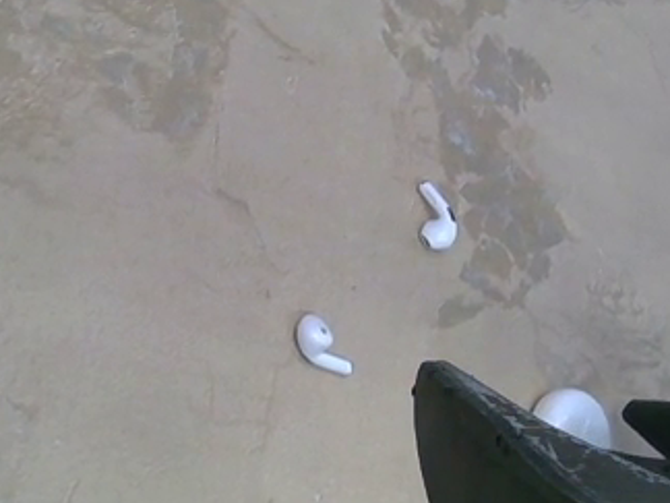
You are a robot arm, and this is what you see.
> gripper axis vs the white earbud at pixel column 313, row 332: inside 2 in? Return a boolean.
False
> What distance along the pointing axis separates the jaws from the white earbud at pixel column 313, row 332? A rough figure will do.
12 cm.
